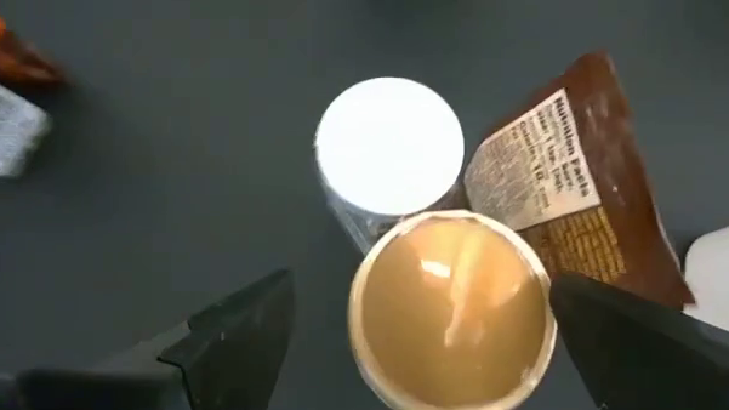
I need to center on the red-orange sachet near [18, 58]. Shift left or right?
[A] left [B] right
A
How far do I need to slide sideways to line up with the white lid near [389, 144]? (in m) Round it.
left 0.01 meters
Forward distance along the tool axis, fingertips to the white lid near [389, 144]?
[A] 0.03 meters [B] 0.05 meters [C] 0.01 meters
A
Per the end effector's camera, does it need to go up or down to point at the white lid near [389, 144]?
[A] up [B] down
A
How far is the tan-topped tub near [451, 317] from where the fingertips are? (in m) Round it.
0.01 meters
find the forward offset of the red-orange sachet near [18, 58] from the fingertips along the tool axis
[A] 0.08 meters [B] 0.12 meters
B
